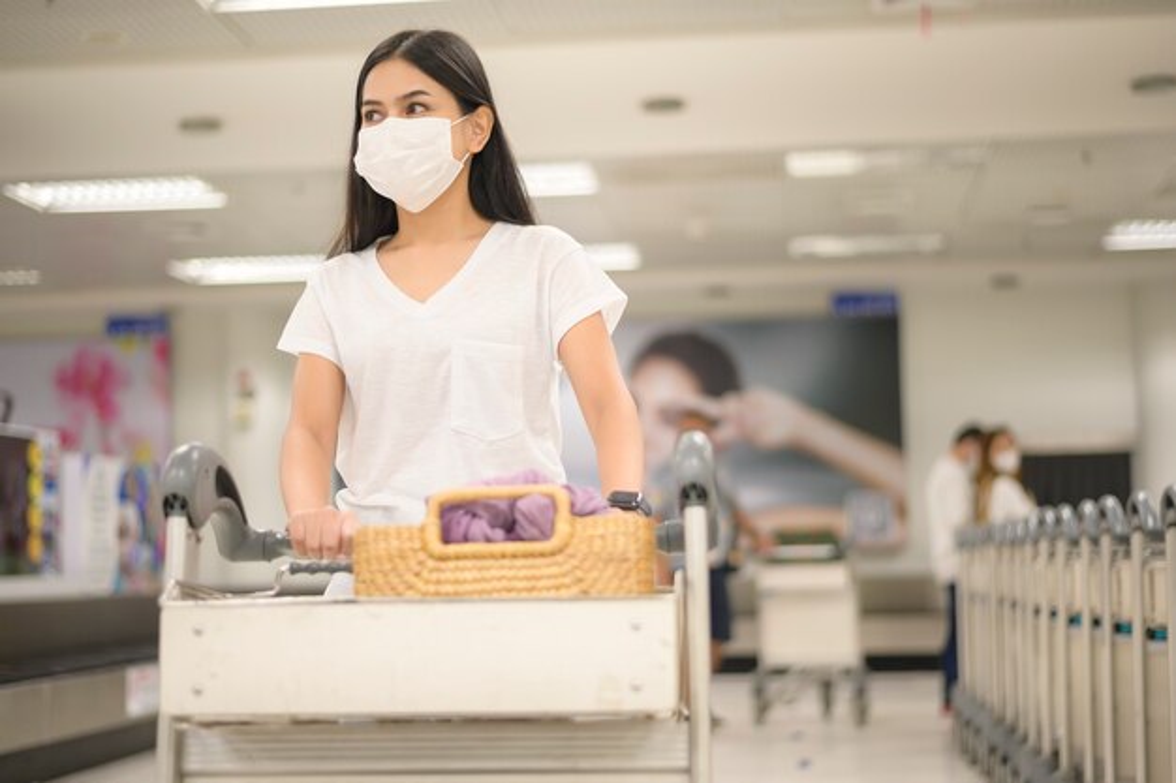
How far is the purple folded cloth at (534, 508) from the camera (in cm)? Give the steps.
Edges: (441, 509), (608, 504)
Physical size ≈ 16.5 cm
Size in pixels = √((608 - 441)² + (509 - 504)²) = 167 px
Focal length ≈ 1510 px
Distance from the camera = focal length × physical size / size in pixels = 1510 × 16.5 / 167 = 149.2 cm
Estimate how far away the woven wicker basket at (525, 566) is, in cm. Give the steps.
Edges: (350, 543), (657, 543)
Physical size ≈ 29.2 cm
Size in pixels = 657 - 350 = 307 px
Distance from the camera = focal length × physical size / size in pixels = 1510 × 29.2 / 307 = 143.6 cm
